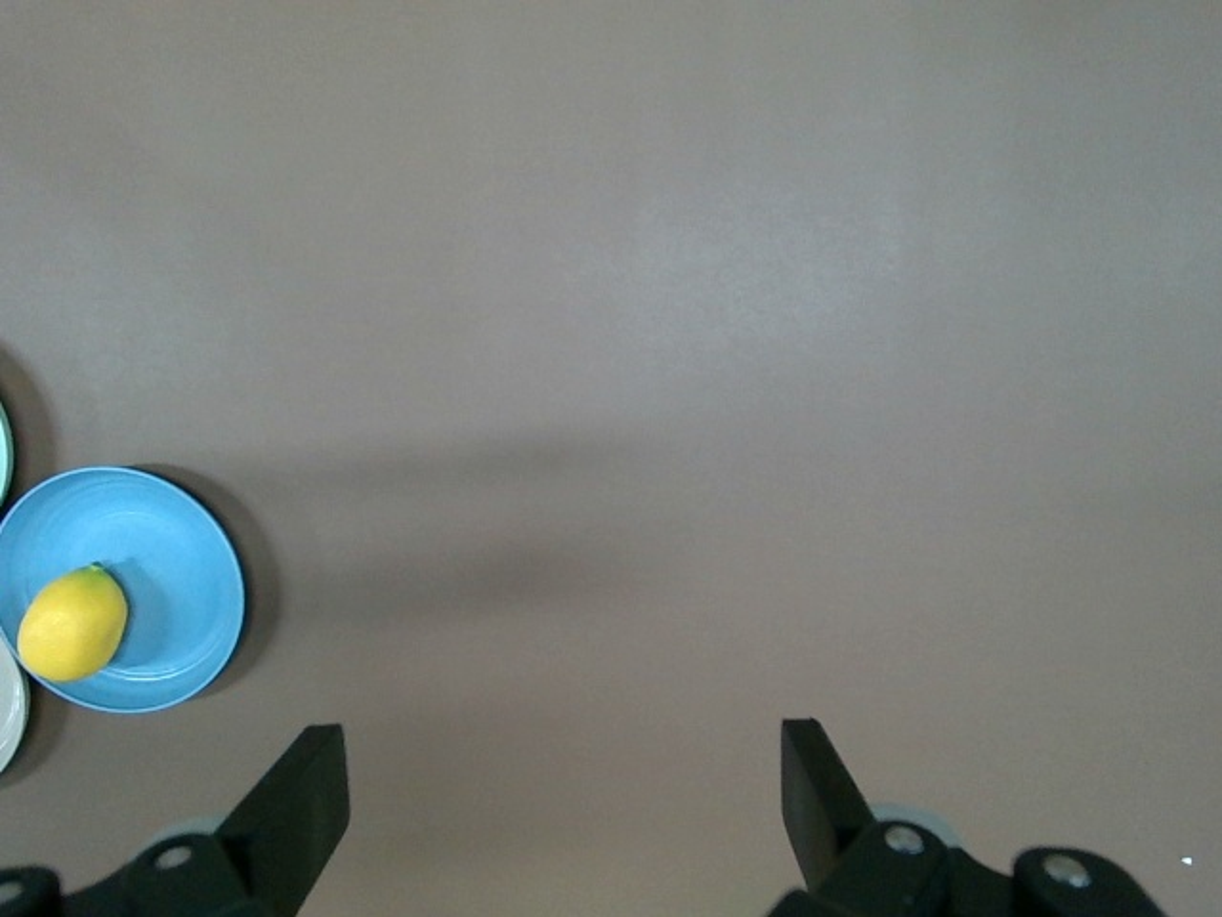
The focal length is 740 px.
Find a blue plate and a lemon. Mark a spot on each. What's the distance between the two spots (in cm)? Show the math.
Blue plate: pixel (184, 572), depth ~ 58.5 cm
Lemon: pixel (75, 623), depth ~ 54.1 cm
Difference across the image ~ 6.4 cm
Depth difference = 58.5 - 54.1 = 4.4 cm
Total distance = sqrt(difference across the image**2 + depth difference**2) = sqrt(6.4**2 + 4.4**2) = 7.8 cm
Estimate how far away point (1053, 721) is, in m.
0.600
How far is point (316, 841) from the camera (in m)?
0.133
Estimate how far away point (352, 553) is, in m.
0.590
